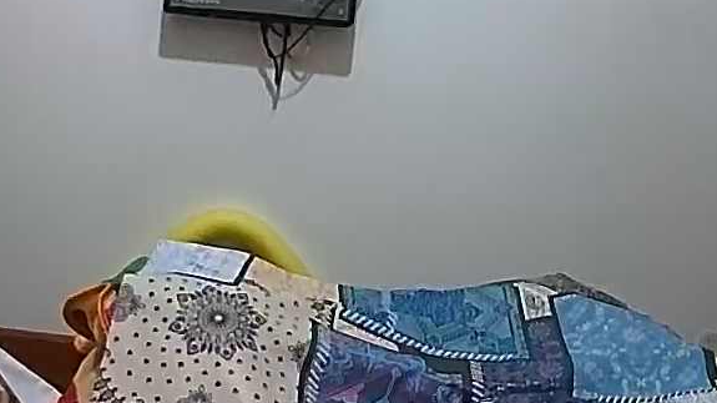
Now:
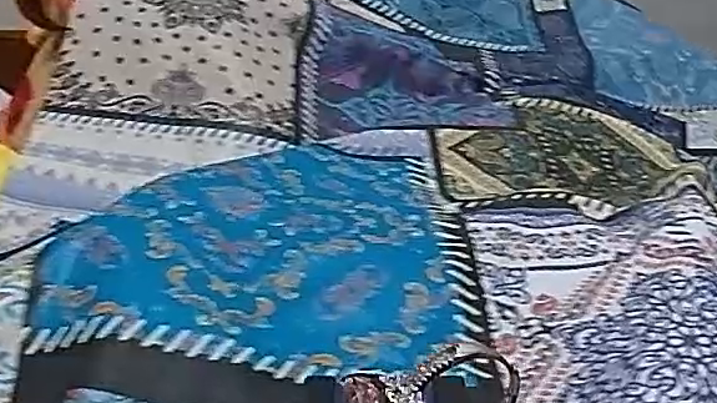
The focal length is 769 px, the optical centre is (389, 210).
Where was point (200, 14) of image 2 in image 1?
[216, 342]
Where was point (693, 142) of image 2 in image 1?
out of view
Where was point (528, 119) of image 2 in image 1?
out of view
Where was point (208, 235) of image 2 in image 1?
out of view
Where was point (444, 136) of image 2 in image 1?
out of view
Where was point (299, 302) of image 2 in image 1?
out of view
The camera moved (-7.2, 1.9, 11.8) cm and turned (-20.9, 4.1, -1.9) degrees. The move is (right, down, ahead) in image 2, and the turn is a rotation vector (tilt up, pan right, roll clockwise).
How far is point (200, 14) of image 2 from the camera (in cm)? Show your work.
Match in image 1: (216, 342)
Lens distortion: too large to triangulate
Depth ≈ 66.5 cm
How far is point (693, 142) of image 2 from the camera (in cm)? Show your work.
Match in image 1: out of view, so can't triangulate
Depth ≈ 73.8 cm
